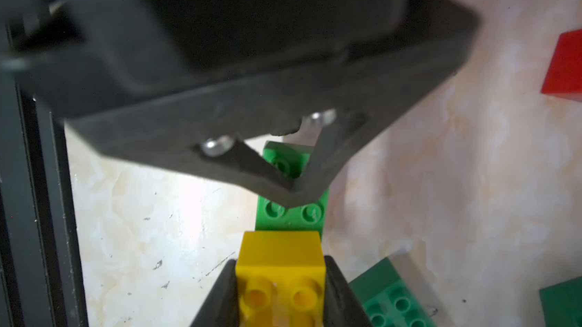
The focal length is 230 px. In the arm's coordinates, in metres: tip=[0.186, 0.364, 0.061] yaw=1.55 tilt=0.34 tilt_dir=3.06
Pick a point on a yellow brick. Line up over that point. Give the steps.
Yellow brick: at (281, 284)
Spot straight below the gripper: (284, 274)
Error right in the picture ≈ -0.002 m
Error up in the picture ≈ 0.005 m (as if seen from straight overhead; perspective puts the point's pixel below the landing spot)
Picture right, in the arm's axes = (cos(yaw), sin(yaw)) = (cos(1.55), sin(1.55)) = (0.021, 1.000)
Picture up, in the arm's axes = (-sin(yaw), cos(yaw)) = (-1.000, 0.021)
Move = error right × picture right + error up × picture up = -0.002 × (0.021, 1.000) + 0.005 × (-1.000, 0.021) = (-0.005, -0.002) m
New position = tip + move = (0.186, 0.364) + (-0.005, -0.002) = (0.181, 0.362) m
Distance to move = √((-0.005)² + (-0.002)²) = 0.005 m
Lined up to begin with (within 0.02 m)? 0.005 < 0.02, so yes
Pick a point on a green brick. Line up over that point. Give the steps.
Green brick: at (292, 217)
Spot straight below the gripper: (284, 274)
Error right in the picture ≈ 0.003 m
Error up in the picture ≈ 0.021 m
Picture right, in the arm's axes = (cos(yaw), sin(yaw)) = (cos(1.55), sin(1.55)) = (0.021, 1.000)
Picture up, in the arm's axes = (-sin(yaw), cos(yaw)) = (-1.000, 0.021)
Move = error right × picture right + error up × picture up = 0.003 × (0.021, 1.000) + 0.021 × (-1.000, 0.021) = (-0.021, 0.003) m
New position = tip + move = (0.186, 0.364) + (-0.021, 0.003) = (0.165, 0.367) m
Distance to move = √((-0.021)² + 0.003²) = 0.021 m
Lined up to begin with (within 0.02 m)? 0.021 ≥ 0.02, so no
